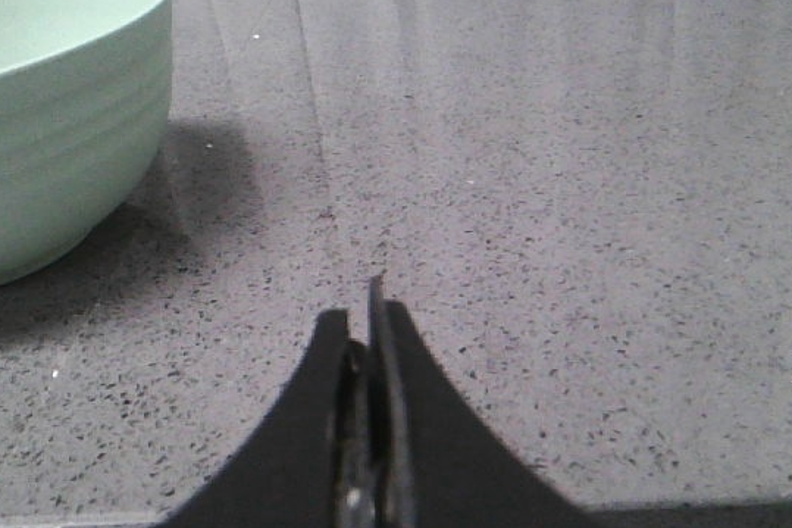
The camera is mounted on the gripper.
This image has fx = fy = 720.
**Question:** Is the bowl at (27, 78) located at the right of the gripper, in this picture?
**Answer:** No.

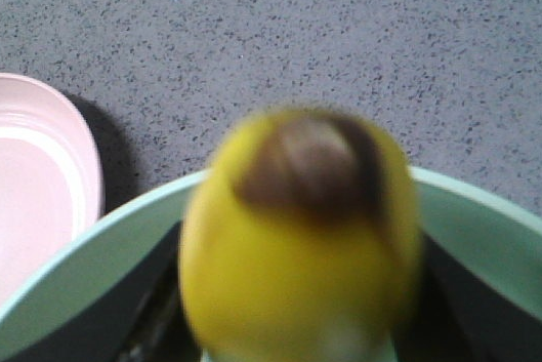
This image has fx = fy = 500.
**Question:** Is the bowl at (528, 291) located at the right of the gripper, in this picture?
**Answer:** Yes.

